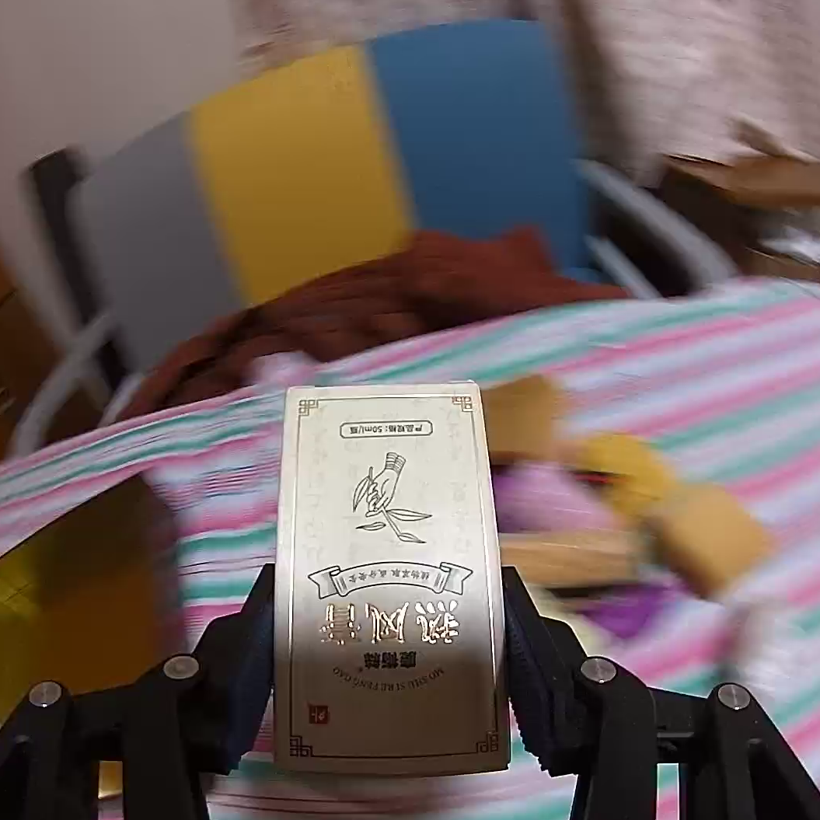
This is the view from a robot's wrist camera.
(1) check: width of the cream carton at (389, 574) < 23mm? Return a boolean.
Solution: false
